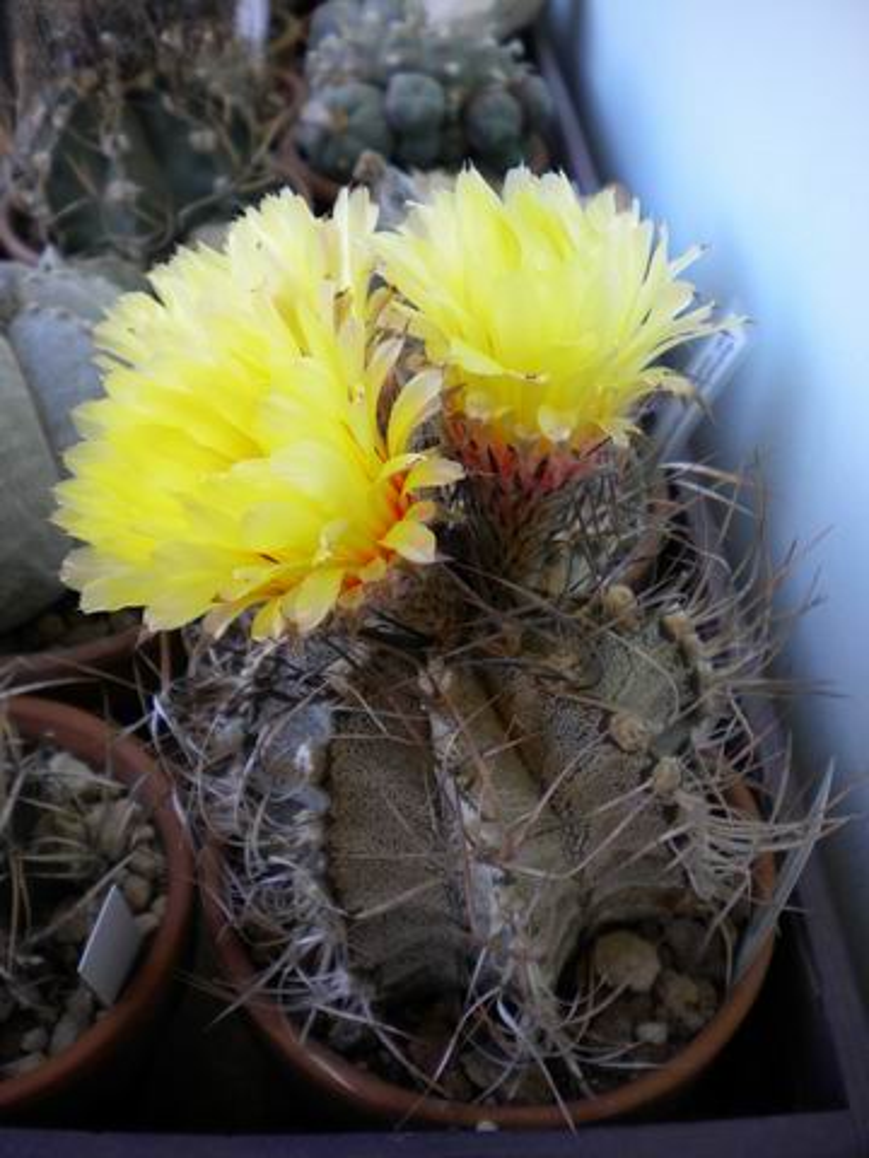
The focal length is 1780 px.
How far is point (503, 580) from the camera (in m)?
0.302
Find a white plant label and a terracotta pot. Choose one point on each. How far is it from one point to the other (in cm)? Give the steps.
White plant label: at (112, 949), depth ≈ 33.9 cm
Terracotta pot: at (462, 1113), depth ≈ 32.6 cm
Gap in the image plane ≈ 7.2 cm
Depth gap = 33.9 - 32.6 = 1.3 cm
Straight-line distance = √(gap in the image plane² + depth gap²) = √(7.2² + 1.3²) = 7.3 cm
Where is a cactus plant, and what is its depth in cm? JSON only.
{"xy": [442, 635], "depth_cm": 30.5}
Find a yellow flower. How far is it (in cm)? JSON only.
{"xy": [254, 435], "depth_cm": 26.2}
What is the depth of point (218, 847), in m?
0.357
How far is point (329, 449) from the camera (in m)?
0.255
